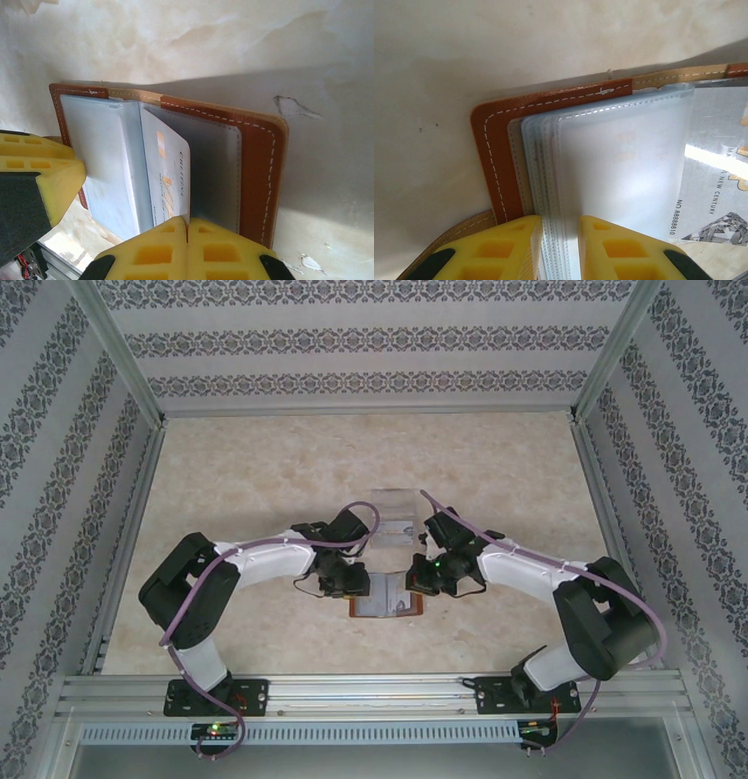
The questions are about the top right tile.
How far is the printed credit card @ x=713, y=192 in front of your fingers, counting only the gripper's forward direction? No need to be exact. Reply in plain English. The forward distance from the fingertips along the gripper's axis to the printed credit card @ x=713, y=192 is 2 cm.
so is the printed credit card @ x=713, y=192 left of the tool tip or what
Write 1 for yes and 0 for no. 0
